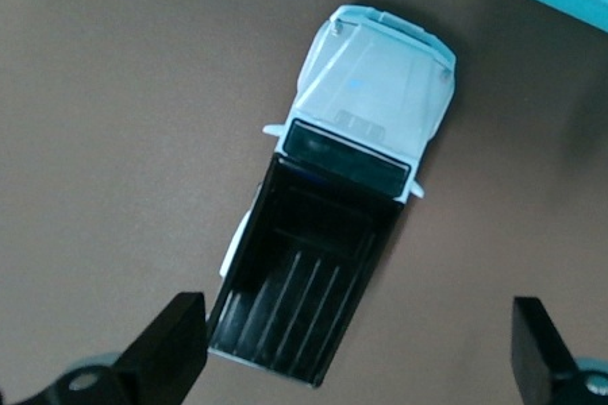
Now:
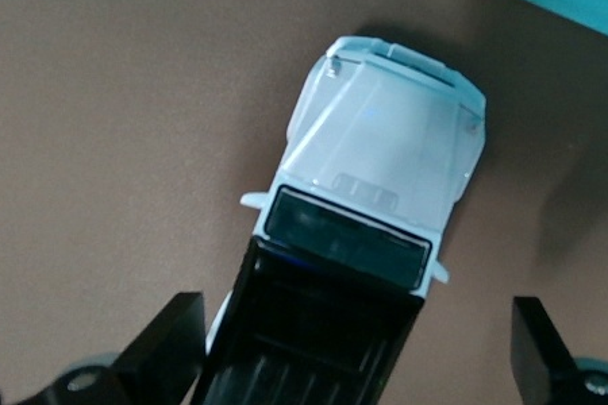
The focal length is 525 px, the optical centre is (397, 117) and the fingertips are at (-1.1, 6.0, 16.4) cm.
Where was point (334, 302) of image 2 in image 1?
[337, 204]
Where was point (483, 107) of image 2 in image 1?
[453, 63]
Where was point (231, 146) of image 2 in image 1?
[250, 95]
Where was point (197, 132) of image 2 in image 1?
[222, 83]
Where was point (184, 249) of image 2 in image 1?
[209, 180]
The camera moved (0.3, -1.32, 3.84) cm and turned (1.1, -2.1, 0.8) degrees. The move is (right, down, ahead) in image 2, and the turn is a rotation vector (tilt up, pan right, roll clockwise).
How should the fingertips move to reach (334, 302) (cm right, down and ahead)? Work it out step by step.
Same point in image 1: (337, 204)
Lens distortion: small
Without the rotation = (337, 204) rotated by (-1.1, 2.1, -0.8) degrees = (358, 215)
Disparity in y = 215 - 302 = -87 px
Pixels from centre = 215 - 117 = 98 px
Depth = (focal length · move down - pixels from centre · move ahead) / disparity = (525 · (-1.32) - 98 · 3.84) / (-87) = (-693 - 376.32) / (-87) = -1069.32 / (-87) = 12.3 cm
Right of the camera = (x - centre x) · depth / focal length = (334 - 397) · 12.3 / 525 = -1.5 cm
Down from the camera = (y - centre y) · depth / focal length = (302 - 117) · 12.3 / 525 = 4.3 cm
From the fingertips = (right, down, depth) - fingertips = (-1.5, 4.3, 12.3) - (-1.1, 6.0, 16.4) = (-0.4, -1.7, -4.1) cm
Between the fingers? no
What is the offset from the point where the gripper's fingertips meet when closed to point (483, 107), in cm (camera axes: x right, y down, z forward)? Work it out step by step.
Same point in image 1: (453, 63)
Lens distortion: small
Without the rotation = (453, 63) rotated by (-1.1, 2.1, -0.8) degrees = (472, 72)
Disparity in y = 72 - 107 = -35 px
Pixels from centre = 72 - 117 = -45 px
Depth = (focal length · move down - pixels from centre · move ahead) / disparity = (525 · (-1.32) - (-45) · 3.84) / (-35) = (-693 - (-172.8)) / (-35) = -520.2 / (-35) = 14.9 cm
Right of the camera = (x - centre x) · depth / focal length = (483 - 397) · 14.9 / 525 = 2.4 cm
Down from the camera = (y - centre y) · depth / focal length = (107 - 117) · 14.9 / 525 = -0.3 cm
From the fingertips = (right, down, depth) - fingertips = (2.4, -0.3, 14.9) - (-1.1, 6.0, 16.4) = (3.5, -6.3, -1.5) cm
Between the fingers? no
